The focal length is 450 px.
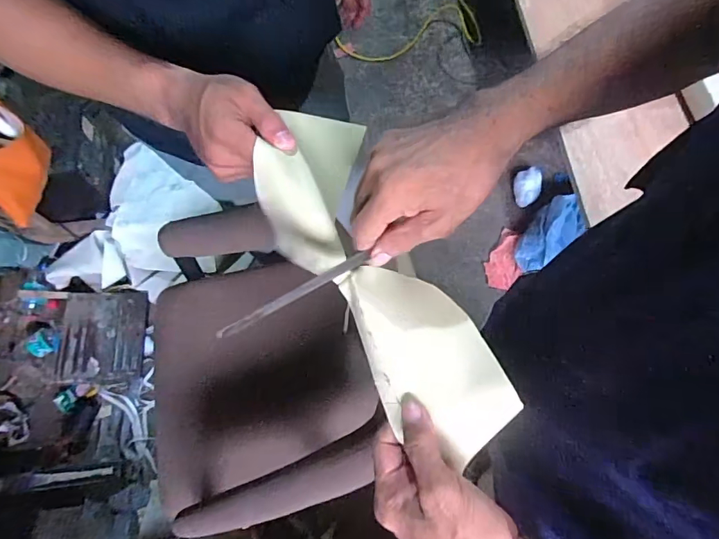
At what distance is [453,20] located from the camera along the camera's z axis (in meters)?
1.91

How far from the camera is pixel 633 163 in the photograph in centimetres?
70.9

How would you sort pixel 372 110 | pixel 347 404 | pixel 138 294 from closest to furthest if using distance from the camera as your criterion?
pixel 347 404 → pixel 138 294 → pixel 372 110

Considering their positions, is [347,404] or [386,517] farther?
[347,404]

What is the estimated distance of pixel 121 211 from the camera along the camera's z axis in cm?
143.9

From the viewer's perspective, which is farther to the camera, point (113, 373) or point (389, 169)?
point (113, 373)

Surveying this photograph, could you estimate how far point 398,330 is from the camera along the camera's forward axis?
339 mm

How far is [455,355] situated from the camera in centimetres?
33.0

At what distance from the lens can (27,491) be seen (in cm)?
122.3

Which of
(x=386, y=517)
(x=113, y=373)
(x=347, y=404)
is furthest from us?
(x=113, y=373)

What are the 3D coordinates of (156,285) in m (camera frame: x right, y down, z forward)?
(-0.660, 0.051, 1.504)

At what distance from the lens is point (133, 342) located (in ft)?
4.57

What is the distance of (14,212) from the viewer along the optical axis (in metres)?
0.94

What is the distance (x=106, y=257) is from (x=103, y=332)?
9.63 inches

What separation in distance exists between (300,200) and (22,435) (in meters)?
1.45

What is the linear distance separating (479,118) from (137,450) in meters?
1.39

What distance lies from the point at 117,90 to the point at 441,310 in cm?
36.7

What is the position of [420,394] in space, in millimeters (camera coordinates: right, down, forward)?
(45, 91, 328)

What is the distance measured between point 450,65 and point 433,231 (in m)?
1.76

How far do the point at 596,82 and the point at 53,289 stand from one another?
1.67m

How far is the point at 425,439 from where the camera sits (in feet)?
1.00

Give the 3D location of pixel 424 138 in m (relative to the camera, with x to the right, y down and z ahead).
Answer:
(0.047, -0.093, 0.320)
